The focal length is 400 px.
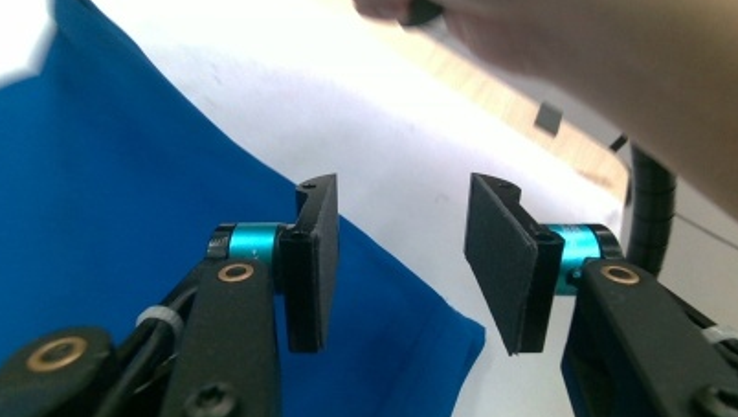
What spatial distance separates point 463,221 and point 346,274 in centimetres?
8.3

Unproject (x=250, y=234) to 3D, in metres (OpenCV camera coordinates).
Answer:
(-0.025, 0.005, 0.085)

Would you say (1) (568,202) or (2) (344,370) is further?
(1) (568,202)

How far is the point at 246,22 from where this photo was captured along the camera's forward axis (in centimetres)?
29.0

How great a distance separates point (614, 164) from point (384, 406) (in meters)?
0.306

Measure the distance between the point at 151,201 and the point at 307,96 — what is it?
0.123 metres

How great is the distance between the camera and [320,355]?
146 mm

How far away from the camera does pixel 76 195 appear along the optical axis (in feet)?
0.514

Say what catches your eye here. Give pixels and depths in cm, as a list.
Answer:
- blue cloth [98, 214]: 15.5 cm

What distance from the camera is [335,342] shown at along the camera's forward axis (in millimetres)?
151

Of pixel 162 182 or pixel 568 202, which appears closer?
pixel 162 182

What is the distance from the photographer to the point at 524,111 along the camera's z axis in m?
0.345

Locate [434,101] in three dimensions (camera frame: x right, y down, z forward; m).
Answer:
(0.049, -0.080, 0.297)

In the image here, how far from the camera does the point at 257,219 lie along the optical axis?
0.176 m

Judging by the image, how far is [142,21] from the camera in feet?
0.832

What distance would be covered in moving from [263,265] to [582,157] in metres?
0.324

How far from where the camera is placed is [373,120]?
0.850 feet

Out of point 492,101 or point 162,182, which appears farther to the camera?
point 492,101
